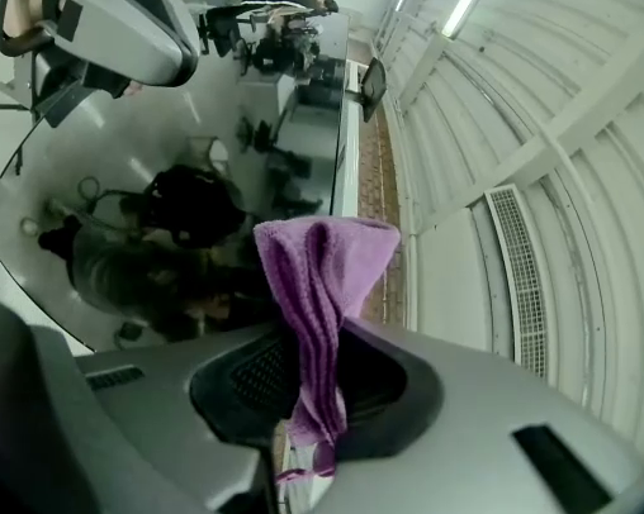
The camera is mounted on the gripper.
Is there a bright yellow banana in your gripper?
No, there isn't.
What's the additional depth of the surface at (384, 177) compared with the surface at (297, 288)? I need it in centimeters. No need to be exact.
150
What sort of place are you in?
An indoor workspace.
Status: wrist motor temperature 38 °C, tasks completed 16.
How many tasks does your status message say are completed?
16 tasks.
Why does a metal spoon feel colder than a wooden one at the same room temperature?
Metal conducts heat away from your hand faster than wood does.
Distance from the purple cloth at (322, 275) to the surface at (293, 301)? I need it in centimeters. No need to be exact.
2
Camera-to-surface at (483, 219) range? I need it in centimeters. No need to be exact.
81
So how far away from us is the purple cloth at (322, 275) in this picture? I need it in centimeters. No need to be exact.
9
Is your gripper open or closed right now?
Closed, on a cloth.
